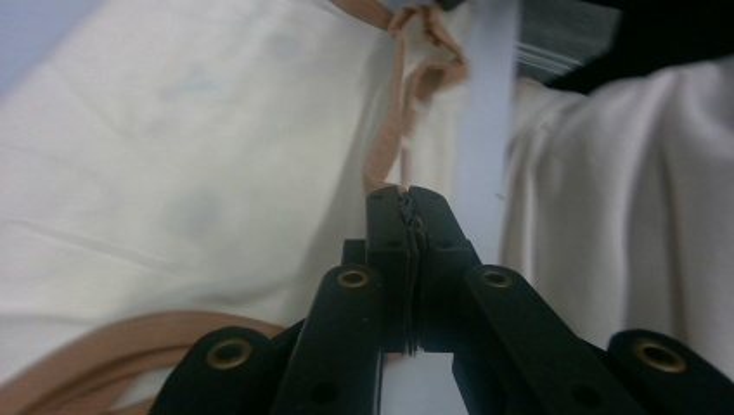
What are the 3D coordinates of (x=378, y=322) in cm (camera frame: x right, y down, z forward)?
(0.2, 1.9, 6.3)

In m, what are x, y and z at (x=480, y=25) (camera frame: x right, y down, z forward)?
(0.075, -0.122, 0.249)

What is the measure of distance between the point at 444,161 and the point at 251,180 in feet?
0.302

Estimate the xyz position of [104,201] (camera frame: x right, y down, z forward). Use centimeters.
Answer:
(-11.1, -0.3, 15.8)

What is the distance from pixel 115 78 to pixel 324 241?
140 millimetres

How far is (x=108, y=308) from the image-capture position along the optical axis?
5.42 inches

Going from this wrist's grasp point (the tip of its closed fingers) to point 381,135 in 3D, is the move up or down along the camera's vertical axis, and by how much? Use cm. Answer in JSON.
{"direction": "up", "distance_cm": 4.3}

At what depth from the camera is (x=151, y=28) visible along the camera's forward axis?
21.0 cm

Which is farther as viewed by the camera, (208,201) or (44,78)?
(44,78)

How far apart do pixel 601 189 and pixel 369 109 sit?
123 mm

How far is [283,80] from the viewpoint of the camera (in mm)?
203

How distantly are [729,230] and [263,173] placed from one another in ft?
0.618

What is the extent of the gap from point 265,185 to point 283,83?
6.5cm

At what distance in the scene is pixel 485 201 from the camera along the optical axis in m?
0.181

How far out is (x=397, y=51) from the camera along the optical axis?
0.720ft

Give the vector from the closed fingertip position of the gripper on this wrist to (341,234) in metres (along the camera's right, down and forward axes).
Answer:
(-0.021, 0.004, 0.049)

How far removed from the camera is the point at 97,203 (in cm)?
15.7

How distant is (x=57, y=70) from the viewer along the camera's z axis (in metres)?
0.189

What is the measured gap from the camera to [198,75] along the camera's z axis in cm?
19.8

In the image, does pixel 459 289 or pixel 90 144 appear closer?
pixel 459 289

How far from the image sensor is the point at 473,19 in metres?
0.251

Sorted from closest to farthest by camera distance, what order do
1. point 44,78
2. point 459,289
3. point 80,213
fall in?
point 459,289 < point 80,213 < point 44,78

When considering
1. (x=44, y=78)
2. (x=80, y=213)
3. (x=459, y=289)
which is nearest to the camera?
(x=459, y=289)

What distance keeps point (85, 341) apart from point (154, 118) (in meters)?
0.104

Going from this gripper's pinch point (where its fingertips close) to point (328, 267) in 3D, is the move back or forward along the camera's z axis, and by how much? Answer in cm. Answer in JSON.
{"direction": "forward", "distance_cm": 4.2}

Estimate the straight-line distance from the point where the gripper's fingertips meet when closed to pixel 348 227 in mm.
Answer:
54

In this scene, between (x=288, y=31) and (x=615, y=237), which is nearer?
(x=615, y=237)
